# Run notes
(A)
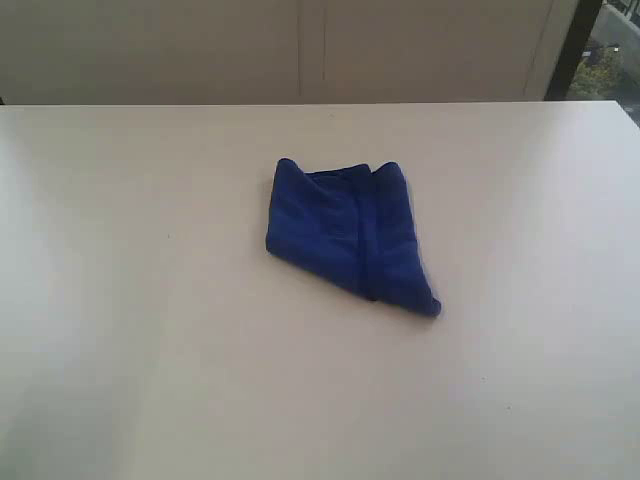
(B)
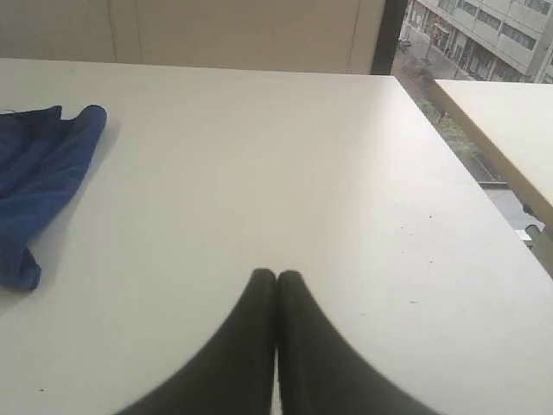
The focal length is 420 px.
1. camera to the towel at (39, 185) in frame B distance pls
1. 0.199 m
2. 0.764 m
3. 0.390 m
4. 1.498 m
3
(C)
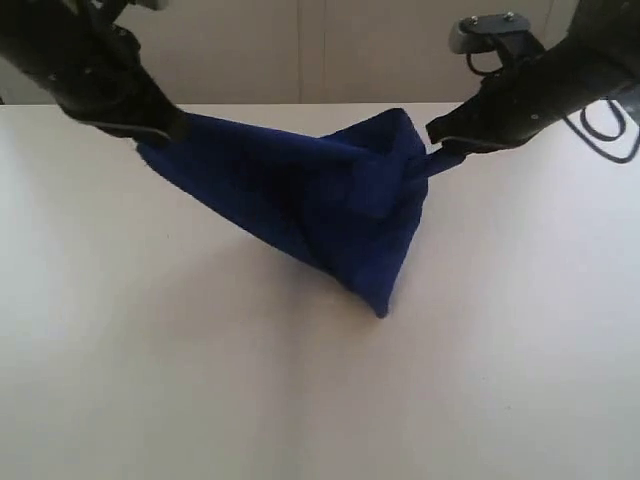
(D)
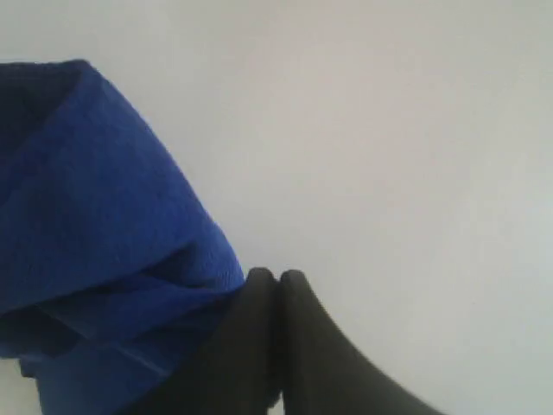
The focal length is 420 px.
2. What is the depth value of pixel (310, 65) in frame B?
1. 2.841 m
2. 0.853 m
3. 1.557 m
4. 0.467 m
2
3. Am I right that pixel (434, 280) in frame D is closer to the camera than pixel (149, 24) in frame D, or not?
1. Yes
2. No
1
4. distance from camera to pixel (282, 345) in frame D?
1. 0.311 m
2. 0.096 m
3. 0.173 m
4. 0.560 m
2
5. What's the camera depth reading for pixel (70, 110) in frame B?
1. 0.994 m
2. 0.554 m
2
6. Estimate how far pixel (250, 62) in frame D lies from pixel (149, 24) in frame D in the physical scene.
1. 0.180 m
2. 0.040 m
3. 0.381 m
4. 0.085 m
4
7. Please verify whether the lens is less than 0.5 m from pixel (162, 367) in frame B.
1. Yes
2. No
1
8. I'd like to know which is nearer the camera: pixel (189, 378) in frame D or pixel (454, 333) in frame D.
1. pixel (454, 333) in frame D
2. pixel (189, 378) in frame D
2
